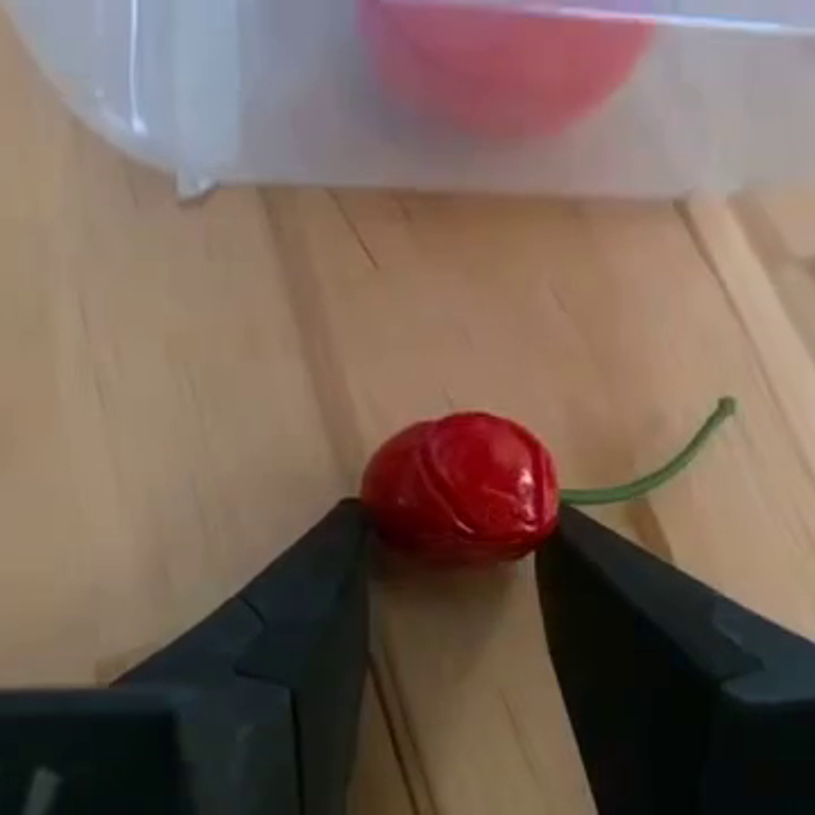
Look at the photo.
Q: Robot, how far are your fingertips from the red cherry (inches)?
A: 0.8 inches
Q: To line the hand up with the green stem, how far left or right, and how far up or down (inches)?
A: right 1.3 inches and up 0.1 inches
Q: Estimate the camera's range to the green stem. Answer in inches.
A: 4.8 inches
